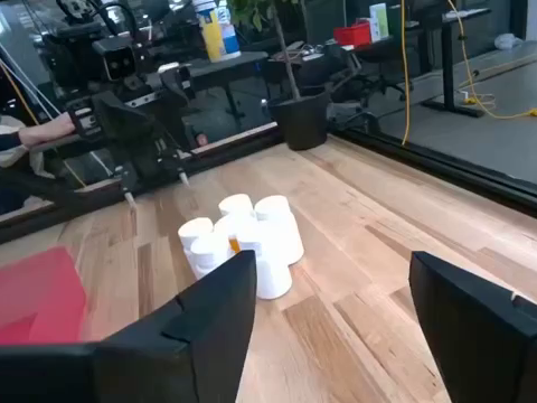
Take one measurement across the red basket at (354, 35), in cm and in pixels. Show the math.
True size: about 24.0 cm
Edge pixels: (336, 39), (369, 32)
Size in the image = sqrt((369 - 336)^2 + (39 - 32)^2) = 34 px
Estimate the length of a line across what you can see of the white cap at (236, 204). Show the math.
True size: about 3.9 cm
Edge pixels: (218, 205), (252, 204)
Size in the image = sqrt((252 - 218)^2 + (205 - 204)^2) = 34 px
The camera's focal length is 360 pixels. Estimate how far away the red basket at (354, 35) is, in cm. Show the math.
Depth = focal length * true size / size in the image = 360 * 24.0 / 34 = 254.1 cm
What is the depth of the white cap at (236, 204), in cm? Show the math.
Depth = focal length * true size / size in the image = 360 * 3.9 / 34 = 41.3 cm
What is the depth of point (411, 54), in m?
3.651
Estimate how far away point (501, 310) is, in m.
0.068
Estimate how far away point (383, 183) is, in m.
0.526
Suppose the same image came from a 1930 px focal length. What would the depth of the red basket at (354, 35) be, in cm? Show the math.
Depth = focal length * true size / size in the image = 1930 * 24.0 / 34 = 1362.4 cm
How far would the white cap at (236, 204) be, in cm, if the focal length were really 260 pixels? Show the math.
Depth = focal length * true size / size in the image = 260 * 3.9 / 34 = 29.8 cm
